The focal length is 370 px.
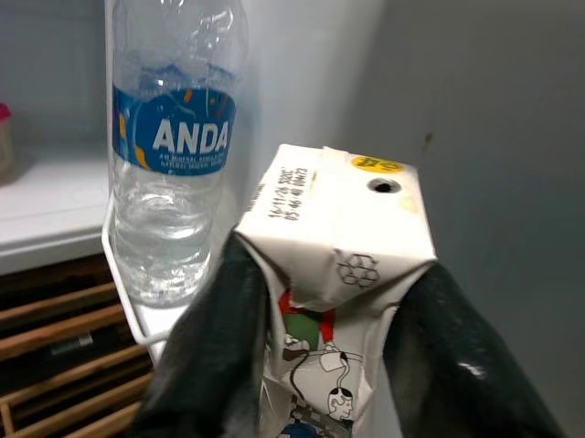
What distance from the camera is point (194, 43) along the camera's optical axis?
0.18 metres

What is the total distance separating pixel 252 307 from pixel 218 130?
0.449 feet

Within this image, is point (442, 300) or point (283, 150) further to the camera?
point (283, 150)

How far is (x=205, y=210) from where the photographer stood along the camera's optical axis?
21.2 centimetres

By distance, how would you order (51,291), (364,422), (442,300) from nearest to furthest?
(442,300) → (364,422) → (51,291)

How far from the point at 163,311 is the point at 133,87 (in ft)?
0.48

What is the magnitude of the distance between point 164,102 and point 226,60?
1.56 inches

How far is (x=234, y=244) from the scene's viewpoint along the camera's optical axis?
70 millimetres

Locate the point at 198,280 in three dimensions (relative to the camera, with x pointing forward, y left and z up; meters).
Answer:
(0.246, 0.063, -0.043)

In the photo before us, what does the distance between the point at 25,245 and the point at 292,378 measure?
31.8cm

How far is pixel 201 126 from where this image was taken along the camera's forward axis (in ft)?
0.57

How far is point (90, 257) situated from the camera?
0.35 m

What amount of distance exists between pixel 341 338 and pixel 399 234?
0.085 feet

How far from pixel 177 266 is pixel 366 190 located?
18.1cm

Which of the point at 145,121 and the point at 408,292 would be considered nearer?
the point at 408,292

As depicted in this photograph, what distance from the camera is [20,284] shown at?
0.32m

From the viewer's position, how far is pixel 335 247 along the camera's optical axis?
0.07 metres

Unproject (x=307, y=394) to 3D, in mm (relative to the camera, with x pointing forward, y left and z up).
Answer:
(87, -3, -42)

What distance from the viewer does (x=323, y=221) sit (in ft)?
0.24

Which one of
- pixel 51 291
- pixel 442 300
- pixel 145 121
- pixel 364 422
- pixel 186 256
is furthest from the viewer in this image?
pixel 51 291

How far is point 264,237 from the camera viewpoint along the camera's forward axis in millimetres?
68

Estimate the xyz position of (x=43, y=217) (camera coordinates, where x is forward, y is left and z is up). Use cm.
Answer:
(33.4, 22.7, -0.2)

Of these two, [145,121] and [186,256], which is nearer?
[145,121]
